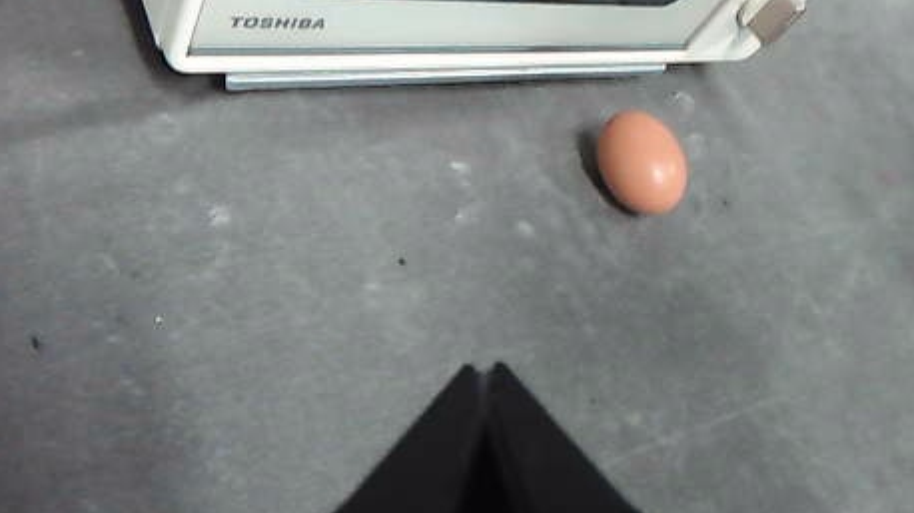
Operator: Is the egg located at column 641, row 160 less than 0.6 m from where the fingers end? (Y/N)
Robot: Y
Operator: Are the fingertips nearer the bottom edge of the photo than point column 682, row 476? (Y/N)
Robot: N
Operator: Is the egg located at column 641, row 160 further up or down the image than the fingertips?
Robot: up
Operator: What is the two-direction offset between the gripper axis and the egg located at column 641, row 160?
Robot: right 0.080 m / down 0.089 m
